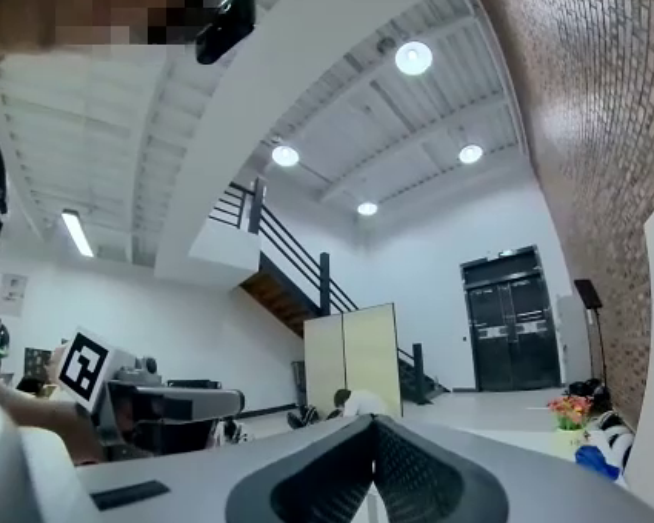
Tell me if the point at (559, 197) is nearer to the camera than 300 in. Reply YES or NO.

YES

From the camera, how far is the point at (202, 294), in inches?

167.9 in

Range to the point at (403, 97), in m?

4.275 m

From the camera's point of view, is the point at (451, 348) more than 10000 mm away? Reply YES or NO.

NO

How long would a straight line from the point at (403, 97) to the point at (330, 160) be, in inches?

95.8 in

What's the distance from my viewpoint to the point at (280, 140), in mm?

5000 mm

